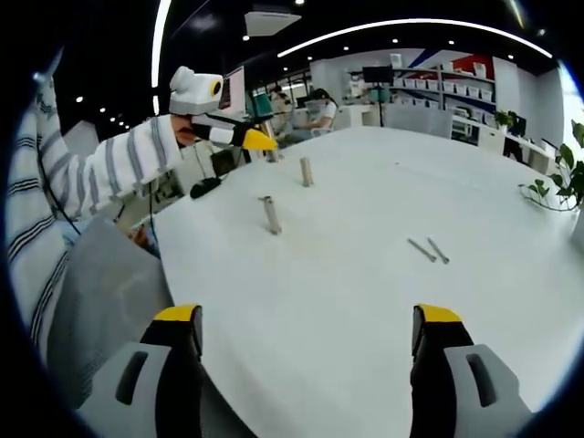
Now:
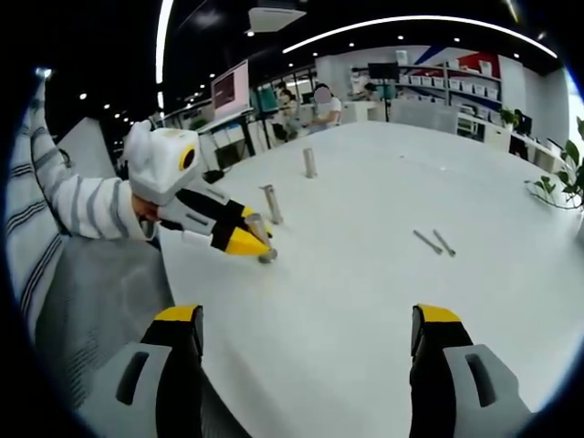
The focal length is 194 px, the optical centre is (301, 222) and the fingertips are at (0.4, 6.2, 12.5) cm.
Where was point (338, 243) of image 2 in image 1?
[335, 252]
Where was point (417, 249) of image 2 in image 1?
[411, 257]
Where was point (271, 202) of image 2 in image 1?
[269, 213]
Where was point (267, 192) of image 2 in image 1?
[266, 204]
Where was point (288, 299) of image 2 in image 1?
[287, 305]
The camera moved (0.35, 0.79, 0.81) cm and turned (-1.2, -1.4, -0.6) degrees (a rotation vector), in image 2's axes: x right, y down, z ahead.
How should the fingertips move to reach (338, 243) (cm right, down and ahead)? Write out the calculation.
In image 1: (335, 252)
Lens distortion: small
Without the rotation = (335, 252) rotated by (1.2, 1.4, 0.6) degrees = (340, 248)
Disparity in y = 248 - 243 = 5 px, too small to triangulate
Estimated depth ≈ 24.5 cm
Right of the camera = (x - centre x) * depth / focal length = (338 - 301) * 24.5 / 194 = 4.7 cm
Down from the camera = (y - centre y) * depth / focal length = (243 - 222) * 24.5 / 194 = 2.7 cm
From the fingertips = (right, down, depth) - fingertips = (4.7, 2.7, 24.5) - (0.4, 6.2, 12.5) = (4.3, -3.5, 12.0) cm
Between the fingers? no
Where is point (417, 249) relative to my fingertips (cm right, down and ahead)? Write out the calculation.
In image 1: (411, 257)
Lens distortion: too large to triangulate
Estimated depth ≈ 20.7 cm
Right of the camera ≈ 14.3 cm
Down from the camera ≈ 3.4 cm
From the fingertips = (right, down, depth) - fingertips = (14.3, 3.4, 20.7) - (0.4, 6.2, 12.5) = (13.9, -2.8, 8.2) cm
Between the fingers? no
